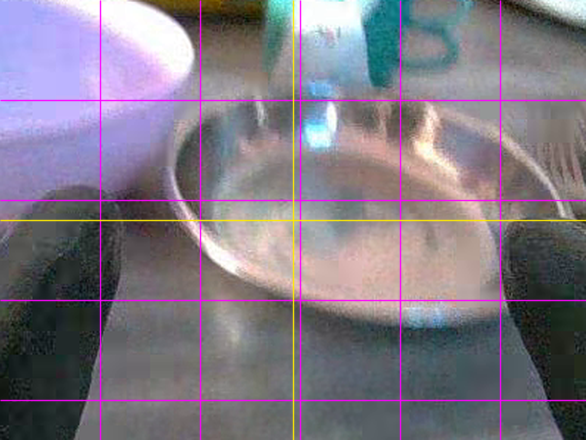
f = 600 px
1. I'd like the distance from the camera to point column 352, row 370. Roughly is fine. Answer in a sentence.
Point column 352, row 370 lies at roughly 19 cm from the camera.
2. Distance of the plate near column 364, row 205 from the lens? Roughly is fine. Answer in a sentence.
The plate near column 364, row 205 lies at roughly 26 cm from the camera.
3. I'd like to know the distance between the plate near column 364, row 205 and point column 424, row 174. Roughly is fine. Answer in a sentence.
Measured point to point, the plate near column 364, row 205 and point column 424, row 174 are 4 cm apart.
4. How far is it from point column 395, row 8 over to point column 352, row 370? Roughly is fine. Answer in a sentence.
The 3D distance between point column 395, row 8 and point column 352, row 370 comes to 19 cm.
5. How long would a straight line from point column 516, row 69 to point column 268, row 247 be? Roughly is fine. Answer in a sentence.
Point column 516, row 69 and point column 268, row 247 sit about 30 cm from each other.
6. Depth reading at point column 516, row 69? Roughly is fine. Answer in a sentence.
The distance from the camera to point column 516, row 69 comes out to 44 cm.
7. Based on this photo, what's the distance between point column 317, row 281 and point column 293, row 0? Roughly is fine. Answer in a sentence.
The actual distance between point column 317, row 281 and point column 293, row 0 is close to 15 cm.
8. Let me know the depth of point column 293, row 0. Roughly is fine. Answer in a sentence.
The distance between the lens and point column 293, row 0 is 29 cm.
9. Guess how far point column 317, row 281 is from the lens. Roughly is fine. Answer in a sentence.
Measured from the camera, point column 317, row 281 is 22 cm away.
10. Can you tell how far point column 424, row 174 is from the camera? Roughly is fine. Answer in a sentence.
The depth of point column 424, row 174 is 28 cm.
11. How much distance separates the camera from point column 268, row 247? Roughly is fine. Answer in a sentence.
From the viewpoint of this photo, point column 268, row 247 is 23 cm away.
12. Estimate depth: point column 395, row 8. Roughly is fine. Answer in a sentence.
The distance from the camera to point column 395, row 8 is 29 cm.
